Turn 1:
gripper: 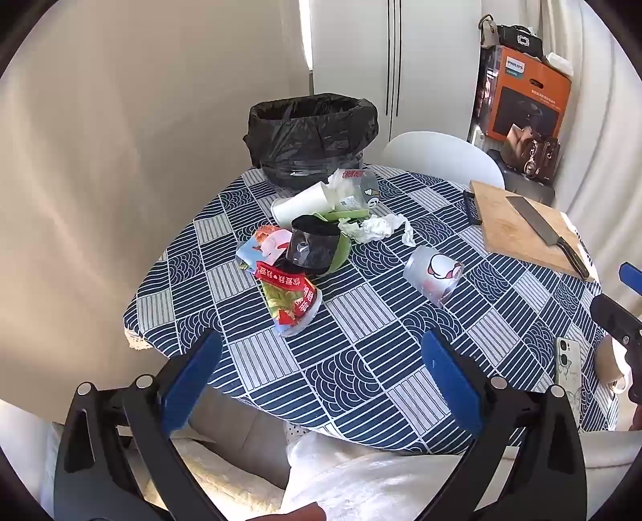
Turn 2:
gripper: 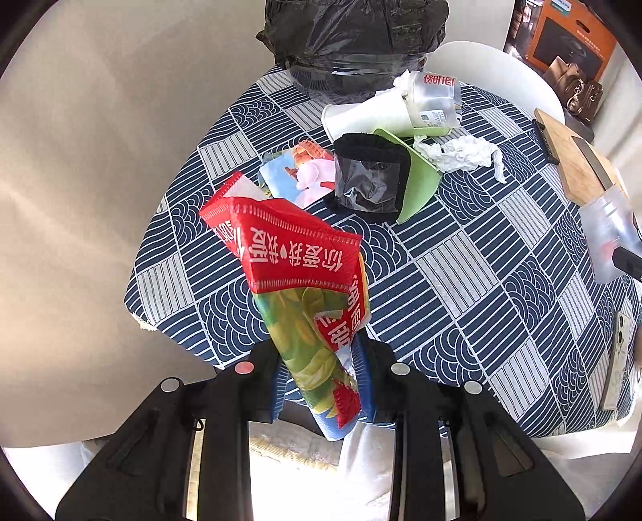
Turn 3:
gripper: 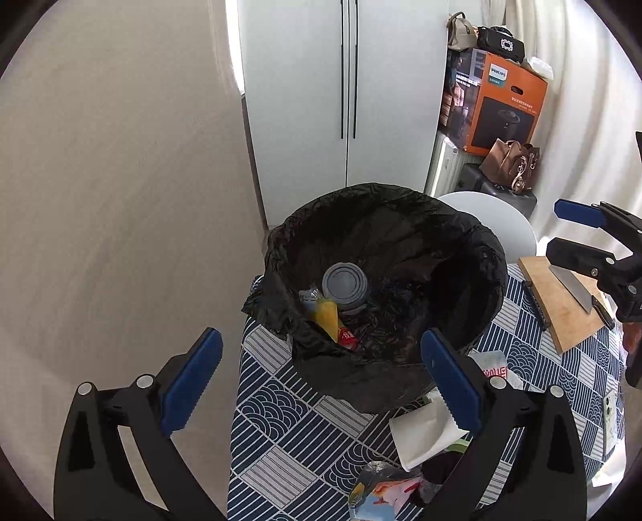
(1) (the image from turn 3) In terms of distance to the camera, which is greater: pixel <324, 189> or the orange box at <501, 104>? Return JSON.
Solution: {"result": "pixel <324, 189>"}
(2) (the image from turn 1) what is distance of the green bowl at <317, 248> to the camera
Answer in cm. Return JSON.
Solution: {"result_cm": 32.6}
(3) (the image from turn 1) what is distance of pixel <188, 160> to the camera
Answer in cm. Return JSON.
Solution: {"result_cm": 62.8}
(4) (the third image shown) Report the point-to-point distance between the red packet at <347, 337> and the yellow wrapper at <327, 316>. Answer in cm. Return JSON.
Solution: {"result_cm": 5.8}
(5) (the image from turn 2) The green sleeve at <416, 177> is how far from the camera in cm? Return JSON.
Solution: {"result_cm": 22.9}
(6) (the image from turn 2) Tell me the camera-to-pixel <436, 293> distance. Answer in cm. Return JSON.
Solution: {"result_cm": 22.2}
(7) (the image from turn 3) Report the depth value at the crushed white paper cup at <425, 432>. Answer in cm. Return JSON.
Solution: {"result_cm": 20.9}
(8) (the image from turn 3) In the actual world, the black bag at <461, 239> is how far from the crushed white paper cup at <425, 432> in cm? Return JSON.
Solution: {"result_cm": 22.8}
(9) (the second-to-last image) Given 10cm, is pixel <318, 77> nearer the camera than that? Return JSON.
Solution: {"result": false}
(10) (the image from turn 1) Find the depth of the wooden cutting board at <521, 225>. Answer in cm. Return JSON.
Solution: {"result_cm": 41.6}
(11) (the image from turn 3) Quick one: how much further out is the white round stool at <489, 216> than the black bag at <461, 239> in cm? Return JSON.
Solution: {"result_cm": 25.9}
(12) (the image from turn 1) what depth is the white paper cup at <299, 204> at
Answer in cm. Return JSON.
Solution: {"result_cm": 38.7}
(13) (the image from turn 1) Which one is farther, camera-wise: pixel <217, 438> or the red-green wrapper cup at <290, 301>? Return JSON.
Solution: {"result": "pixel <217, 438>"}
